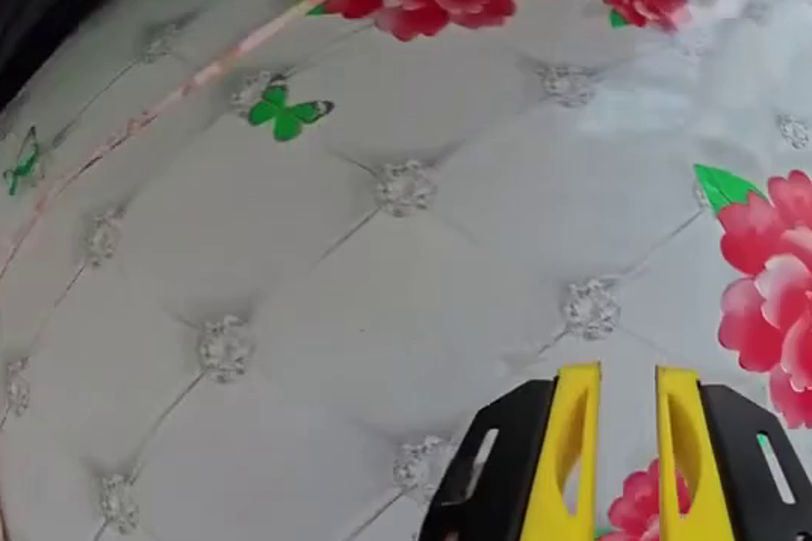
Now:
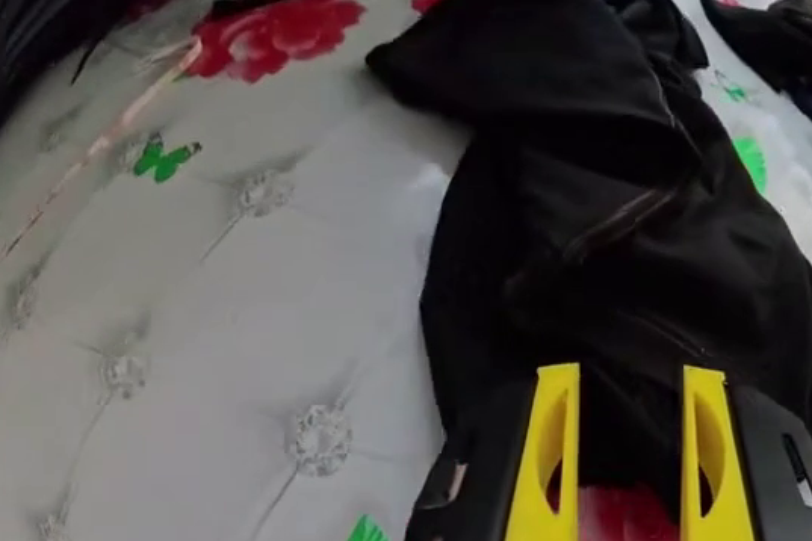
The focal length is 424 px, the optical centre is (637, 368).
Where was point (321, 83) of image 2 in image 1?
[483, 62]
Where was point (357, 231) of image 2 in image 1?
[503, 260]
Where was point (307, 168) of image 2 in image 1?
[457, 168]
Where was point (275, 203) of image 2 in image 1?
[417, 204]
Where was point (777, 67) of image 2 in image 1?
out of view
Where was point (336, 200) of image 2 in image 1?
[485, 216]
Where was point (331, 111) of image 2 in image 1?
[491, 101]
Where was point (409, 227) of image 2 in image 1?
[557, 267]
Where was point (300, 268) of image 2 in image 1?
[436, 287]
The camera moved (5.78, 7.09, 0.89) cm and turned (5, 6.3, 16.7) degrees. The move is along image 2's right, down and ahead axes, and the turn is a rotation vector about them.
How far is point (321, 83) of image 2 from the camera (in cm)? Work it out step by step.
Match in image 1: (483, 62)
Lens distortion: too large to triangulate
Estimated depth ≈ 22.6 cm
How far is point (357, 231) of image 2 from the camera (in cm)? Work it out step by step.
Match in image 1: (503, 260)
Lens distortion: too large to triangulate
Estimated depth ≈ 22.5 cm
